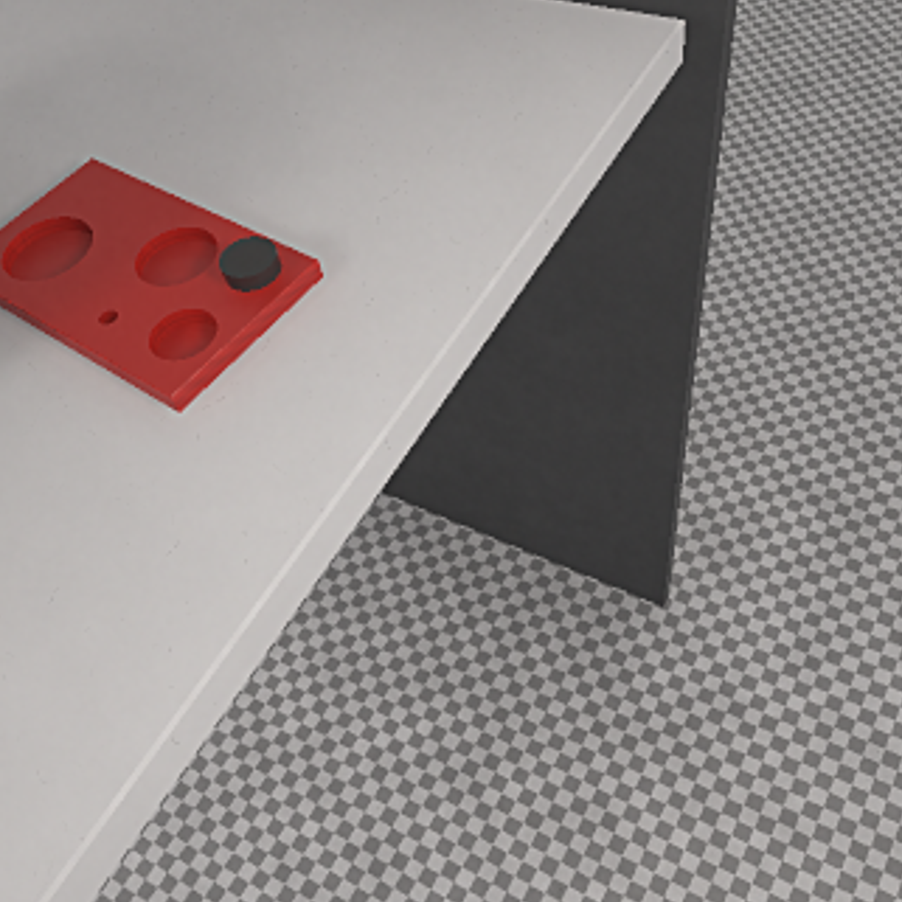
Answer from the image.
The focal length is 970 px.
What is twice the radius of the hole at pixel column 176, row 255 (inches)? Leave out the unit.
2
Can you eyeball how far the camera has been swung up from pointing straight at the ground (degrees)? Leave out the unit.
39
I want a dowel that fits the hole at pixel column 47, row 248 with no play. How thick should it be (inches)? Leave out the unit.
2
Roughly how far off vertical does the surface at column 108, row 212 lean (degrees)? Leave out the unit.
90
